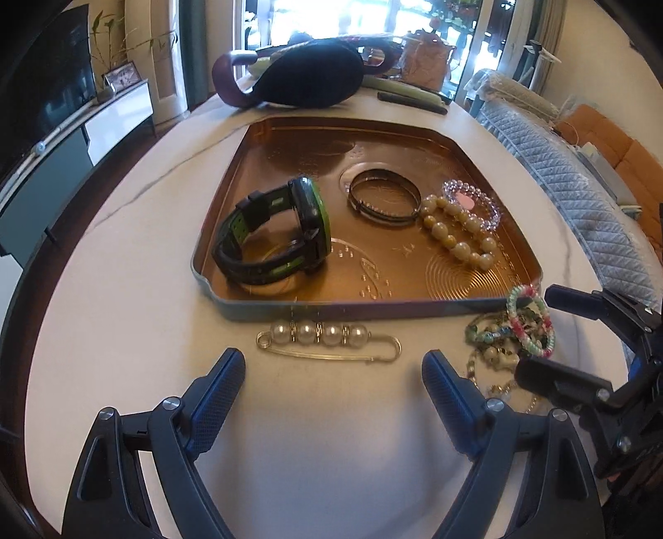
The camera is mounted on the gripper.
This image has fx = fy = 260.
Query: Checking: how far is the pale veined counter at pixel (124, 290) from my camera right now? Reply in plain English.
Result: Approximately 13.2 cm.
